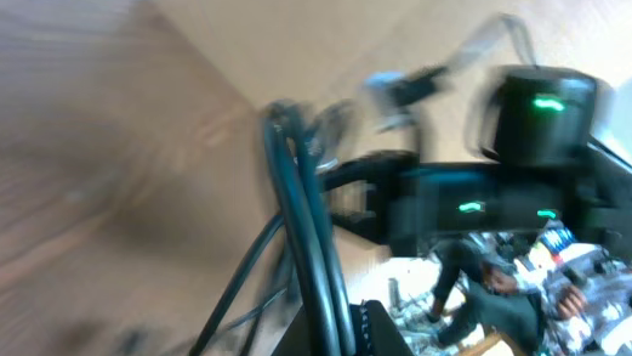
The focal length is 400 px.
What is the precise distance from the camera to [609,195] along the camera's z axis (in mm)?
253

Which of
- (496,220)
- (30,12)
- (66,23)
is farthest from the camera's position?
(66,23)

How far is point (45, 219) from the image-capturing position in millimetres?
384

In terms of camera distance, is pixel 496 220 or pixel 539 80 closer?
pixel 539 80

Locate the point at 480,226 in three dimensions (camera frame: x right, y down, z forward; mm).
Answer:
(118, 35, 271)

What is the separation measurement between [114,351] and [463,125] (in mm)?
744

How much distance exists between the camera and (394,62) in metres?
0.815

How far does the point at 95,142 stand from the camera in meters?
0.492

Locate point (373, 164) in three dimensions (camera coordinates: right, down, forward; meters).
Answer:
(0.042, -0.010, 0.285)

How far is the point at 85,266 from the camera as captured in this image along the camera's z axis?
0.381m

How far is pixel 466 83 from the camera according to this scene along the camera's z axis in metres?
0.806

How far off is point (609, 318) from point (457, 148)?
1077 millimetres

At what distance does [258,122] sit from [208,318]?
528mm

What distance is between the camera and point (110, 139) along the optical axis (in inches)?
20.35

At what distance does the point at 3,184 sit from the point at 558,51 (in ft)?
2.955

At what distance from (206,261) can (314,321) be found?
0.453m

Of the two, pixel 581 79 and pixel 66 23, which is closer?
pixel 581 79

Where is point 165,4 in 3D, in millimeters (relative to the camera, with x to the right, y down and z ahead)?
(-317, -368, 859)

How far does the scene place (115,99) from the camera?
574 mm

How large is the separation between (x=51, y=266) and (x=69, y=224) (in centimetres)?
5.2

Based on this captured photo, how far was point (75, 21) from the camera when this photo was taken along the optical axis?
0.629 metres

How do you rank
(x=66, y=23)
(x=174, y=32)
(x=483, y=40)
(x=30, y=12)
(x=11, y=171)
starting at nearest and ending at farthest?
(x=11, y=171), (x=30, y=12), (x=66, y=23), (x=483, y=40), (x=174, y=32)

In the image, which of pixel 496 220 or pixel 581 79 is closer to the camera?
pixel 581 79
